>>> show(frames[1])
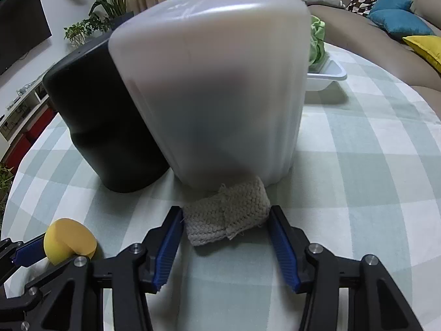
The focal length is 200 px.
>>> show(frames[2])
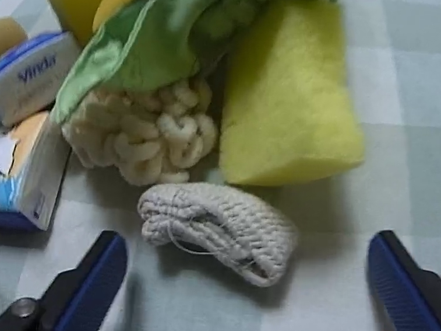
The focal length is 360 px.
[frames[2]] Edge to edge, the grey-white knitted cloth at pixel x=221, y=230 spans 2.4 centimeters.
